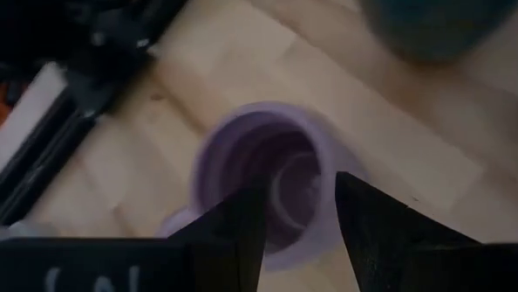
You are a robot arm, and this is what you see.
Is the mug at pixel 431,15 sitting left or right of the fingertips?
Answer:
Right, judging by the image.
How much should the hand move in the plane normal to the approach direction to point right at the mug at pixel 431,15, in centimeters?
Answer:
Move 6.6 cm to the right and 6.5 cm up.
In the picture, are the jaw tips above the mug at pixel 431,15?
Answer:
No.
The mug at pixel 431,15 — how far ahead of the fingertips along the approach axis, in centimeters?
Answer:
I'd say 5.8 cm.
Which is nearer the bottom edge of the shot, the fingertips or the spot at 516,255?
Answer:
The spot at 516,255 is nearer the bottom of the shot than the fingertips.
